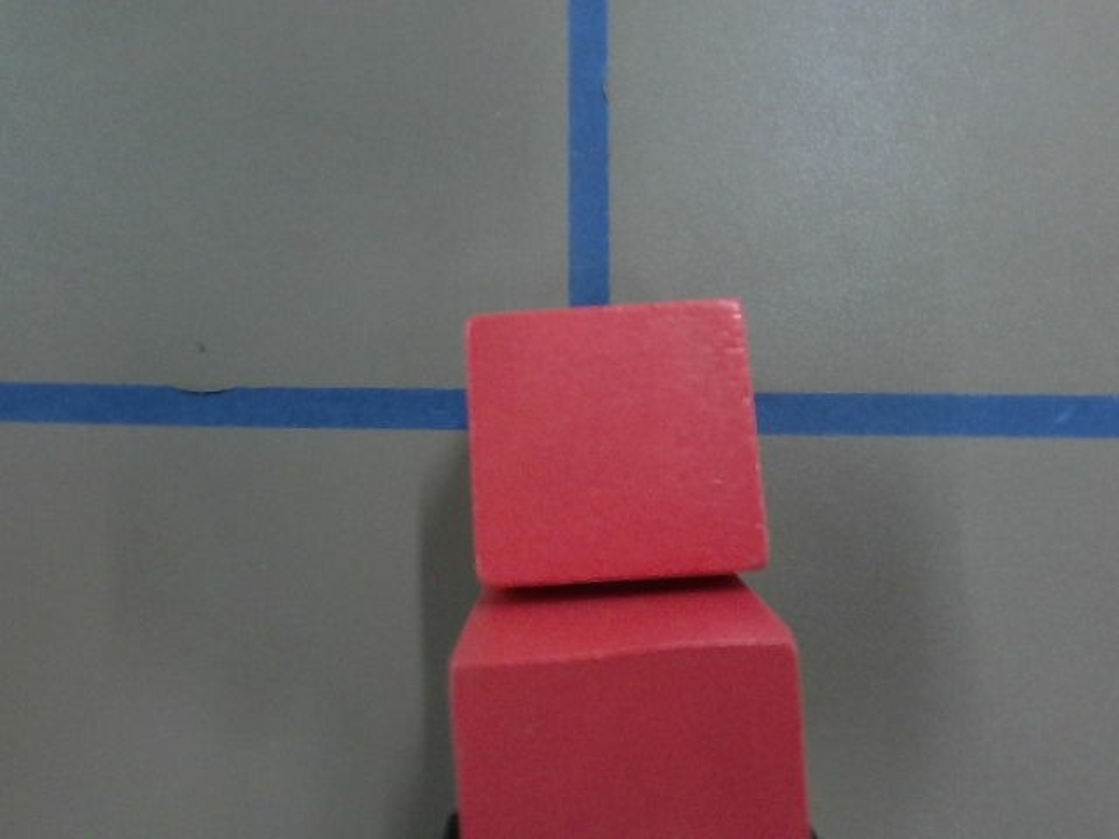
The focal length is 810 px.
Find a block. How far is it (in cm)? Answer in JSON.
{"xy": [616, 467], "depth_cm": 14.4}
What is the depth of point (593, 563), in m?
0.142
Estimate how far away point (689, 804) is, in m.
0.118
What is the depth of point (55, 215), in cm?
21.2
